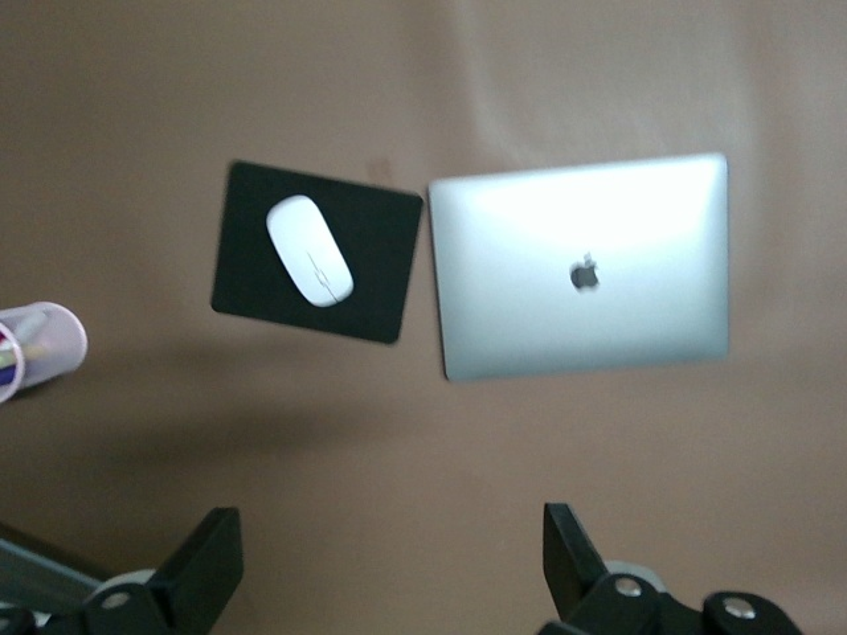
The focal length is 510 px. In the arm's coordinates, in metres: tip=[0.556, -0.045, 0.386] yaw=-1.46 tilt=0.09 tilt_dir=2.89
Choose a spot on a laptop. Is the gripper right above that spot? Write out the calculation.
Laptop: at (582, 265)
Where the gripper would land: (429, 319)
Offset right in the picture ≈ 0.161 m
Offset up in the picture ≈ 0.055 m
Picture right, in the arm's axes = (cos(yaw), sin(yaw)) = (cos(-1.46), sin(-1.46)) = (0.111, -0.994)
Picture up, in the arm's axes = (-sin(yaw), cos(yaw)) = (0.994, 0.111)
Move = offset right × picture right + offset up × picture up = 0.161 × (0.111, -0.994) + 0.055 × (0.994, 0.111) = (0.073, -0.154) m
Goal = tip + move = (0.556, -0.045) + (0.073, -0.154) = (0.629, -0.199) m
Distance to move = √(0.073² + (-0.154)²) = 0.170 m
Lined up (within 0.02 m)? 0.170 ≥ 0.02, so no
